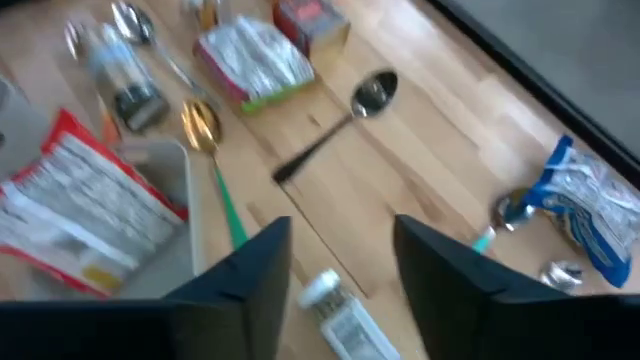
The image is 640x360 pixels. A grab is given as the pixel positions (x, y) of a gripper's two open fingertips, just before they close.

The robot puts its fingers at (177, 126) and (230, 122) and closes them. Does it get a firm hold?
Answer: Yes

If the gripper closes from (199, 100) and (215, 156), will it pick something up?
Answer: No

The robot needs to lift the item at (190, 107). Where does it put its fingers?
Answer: [[178, 136], [229, 121]]

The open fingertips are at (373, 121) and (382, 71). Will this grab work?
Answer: Yes

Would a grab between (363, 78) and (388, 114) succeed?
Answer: Yes

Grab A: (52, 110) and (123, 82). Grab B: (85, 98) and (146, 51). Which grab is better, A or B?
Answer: B

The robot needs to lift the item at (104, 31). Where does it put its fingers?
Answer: [[88, 93], [153, 63]]

